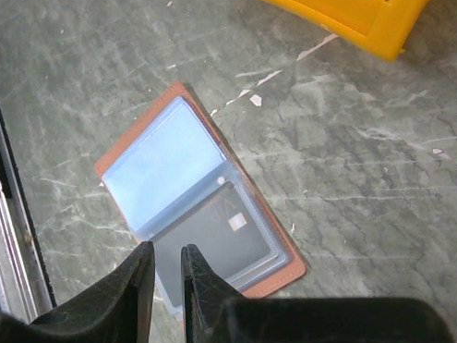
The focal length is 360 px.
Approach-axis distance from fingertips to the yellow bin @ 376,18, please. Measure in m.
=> 0.086 m
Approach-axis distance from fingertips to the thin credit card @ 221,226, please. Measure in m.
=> 0.061 m
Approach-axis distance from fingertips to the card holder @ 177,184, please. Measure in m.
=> 0.096 m
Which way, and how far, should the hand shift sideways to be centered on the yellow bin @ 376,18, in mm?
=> 90 mm right
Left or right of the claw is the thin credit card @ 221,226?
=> Right
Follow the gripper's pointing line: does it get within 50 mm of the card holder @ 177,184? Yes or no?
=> No
